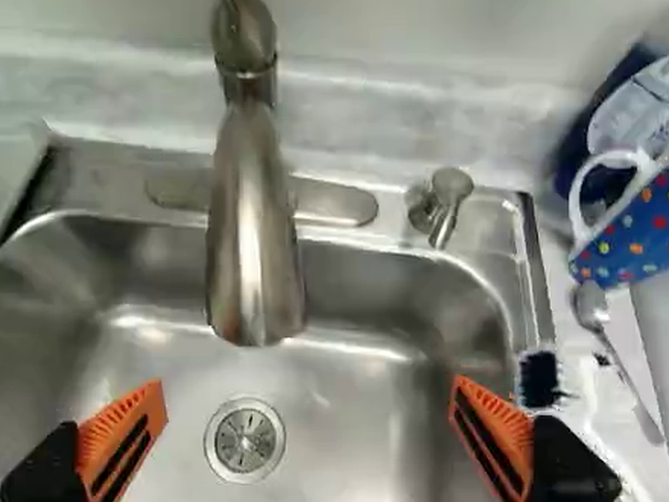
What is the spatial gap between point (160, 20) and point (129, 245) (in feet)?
0.777

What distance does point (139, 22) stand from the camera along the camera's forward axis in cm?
38.0

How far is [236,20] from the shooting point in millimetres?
258

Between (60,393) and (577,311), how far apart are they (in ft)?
2.064

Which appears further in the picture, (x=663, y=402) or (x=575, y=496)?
(x=663, y=402)

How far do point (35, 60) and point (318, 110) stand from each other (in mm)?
305

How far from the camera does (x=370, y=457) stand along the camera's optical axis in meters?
0.469

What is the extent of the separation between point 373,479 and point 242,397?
8.34 inches

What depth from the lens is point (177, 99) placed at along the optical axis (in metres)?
0.419

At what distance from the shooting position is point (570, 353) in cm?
31.6

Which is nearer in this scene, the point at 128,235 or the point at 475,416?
the point at 475,416

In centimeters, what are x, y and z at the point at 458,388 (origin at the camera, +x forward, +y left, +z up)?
(16.9, -5.8, -6.5)

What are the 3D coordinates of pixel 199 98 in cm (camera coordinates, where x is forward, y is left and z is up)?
(41.7, 15.0, 16.7)

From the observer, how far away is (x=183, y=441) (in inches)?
17.85

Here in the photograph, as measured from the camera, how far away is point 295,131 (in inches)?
17.53

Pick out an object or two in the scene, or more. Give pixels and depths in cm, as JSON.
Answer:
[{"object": "faucet", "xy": [256, 245], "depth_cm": 16.7}, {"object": "bottle", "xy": [648, 99], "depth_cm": 33.2}, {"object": "blue mug", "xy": [666, 224], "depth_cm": 30.9}]

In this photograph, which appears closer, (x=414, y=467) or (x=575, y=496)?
(x=575, y=496)

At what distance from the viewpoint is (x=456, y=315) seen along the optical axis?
0.443 meters
